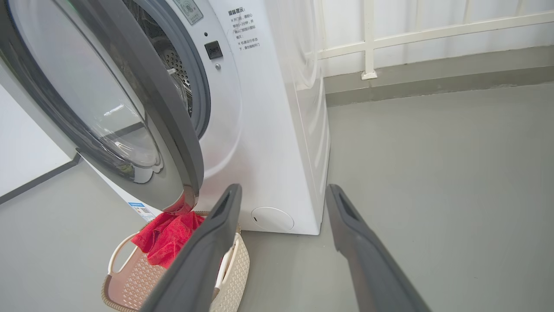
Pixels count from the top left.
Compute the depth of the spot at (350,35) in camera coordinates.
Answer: 89 centimeters
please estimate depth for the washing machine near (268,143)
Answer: 35 centimeters
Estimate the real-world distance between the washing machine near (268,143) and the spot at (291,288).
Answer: 30 centimeters
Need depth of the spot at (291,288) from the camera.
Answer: 43 centimeters
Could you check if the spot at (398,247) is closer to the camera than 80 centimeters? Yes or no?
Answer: yes
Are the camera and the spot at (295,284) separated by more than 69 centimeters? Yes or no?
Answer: no
